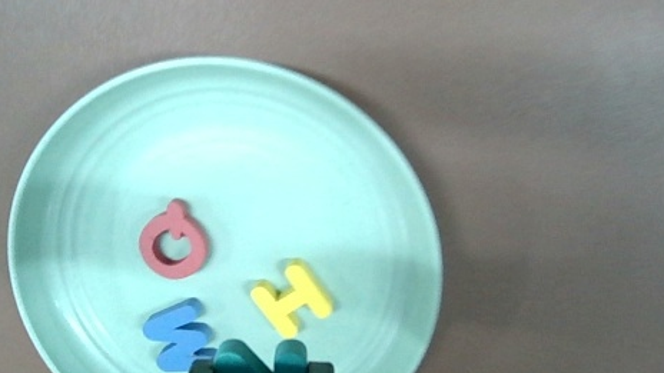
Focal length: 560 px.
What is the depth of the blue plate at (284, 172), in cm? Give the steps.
Actual size: about 19.5 cm
Edges: (8, 246), (437, 232)
Size in the image = sqrt((437 - 8)^2 + (246 - 232)^2) = 429 px
Depth = focal length * actual size / size in the image = 560 * 19.5 / 429 = 25.5 cm
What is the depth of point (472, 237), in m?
0.266
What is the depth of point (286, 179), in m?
0.260
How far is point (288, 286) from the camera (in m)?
0.275
